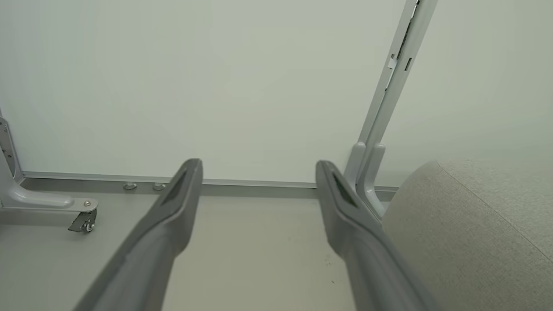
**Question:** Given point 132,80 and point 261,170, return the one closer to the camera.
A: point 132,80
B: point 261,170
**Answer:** A

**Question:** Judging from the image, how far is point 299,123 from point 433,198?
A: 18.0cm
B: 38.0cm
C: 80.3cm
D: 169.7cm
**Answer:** B

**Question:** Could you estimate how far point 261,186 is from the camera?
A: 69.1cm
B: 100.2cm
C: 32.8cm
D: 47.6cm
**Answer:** B

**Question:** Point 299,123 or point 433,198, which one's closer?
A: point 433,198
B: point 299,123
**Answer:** A

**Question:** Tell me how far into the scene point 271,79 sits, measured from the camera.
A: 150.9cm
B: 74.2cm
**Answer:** B

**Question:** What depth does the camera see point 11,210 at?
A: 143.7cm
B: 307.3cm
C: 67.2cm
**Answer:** C

